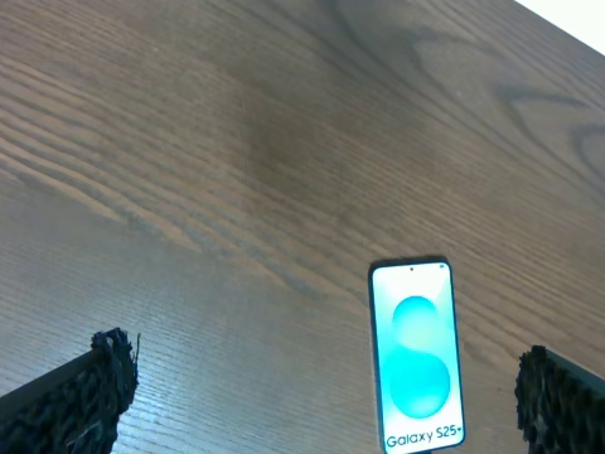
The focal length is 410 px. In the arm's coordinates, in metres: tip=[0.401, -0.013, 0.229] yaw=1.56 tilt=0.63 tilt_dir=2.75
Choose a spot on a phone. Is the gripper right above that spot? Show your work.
Phone: pixel (414, 313)
Going straight down, the gripper lands at: (243, 305)
Error right in the image ~ 0.142 m
Error up in the image ~ -0.007 m
Image right, in the arm's axes = (cos(yaw), sin(yaw)) = (cos(1.56), sin(1.56)) = (0.011, 1.000)
Image up, in the arm's axes = (-sin(yaw), cos(yaw)) = (-1.000, 0.011)
Move = error right * image right + error up * image up = 0.142 * (0.011, 1.000) + (-0.007) * (-1.000, 0.011) = (0.009, 0.142) m
Target = tip + move = (0.401, -0.013) + (0.009, 0.142) = (0.410, 0.129) m
Length of the move = sqrt(0.009**2 + 0.142**2) = 0.142 m
Lined up (within 0.02 m)? 0.142 >= 0.02, so no
